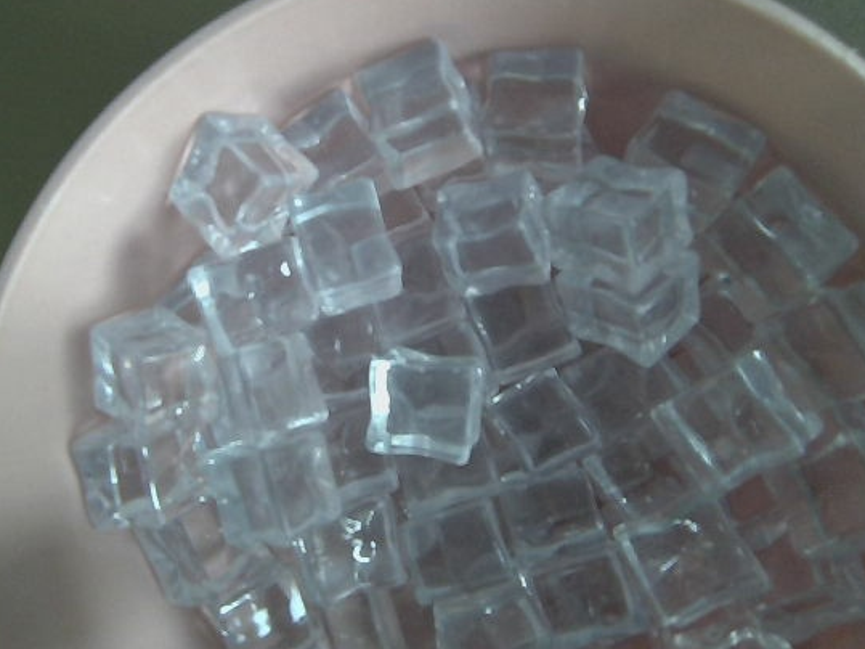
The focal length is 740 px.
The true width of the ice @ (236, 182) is 0.027 m.
